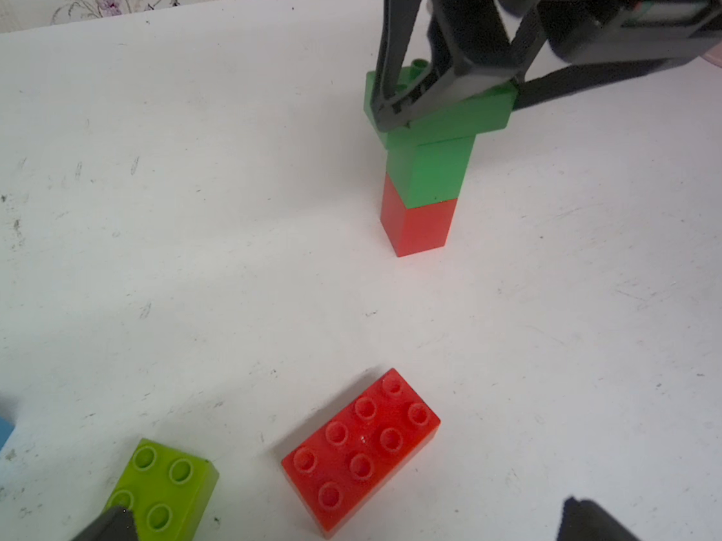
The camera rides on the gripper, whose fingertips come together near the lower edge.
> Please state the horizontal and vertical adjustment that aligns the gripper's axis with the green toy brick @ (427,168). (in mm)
36 millimeters right; 37 millimeters up
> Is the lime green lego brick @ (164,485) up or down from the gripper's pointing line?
down
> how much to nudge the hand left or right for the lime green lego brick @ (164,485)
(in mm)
73 millimeters left
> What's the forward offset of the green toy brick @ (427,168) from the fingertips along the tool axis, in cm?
15.3 centimeters
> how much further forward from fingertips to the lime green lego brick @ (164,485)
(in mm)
54 millimeters
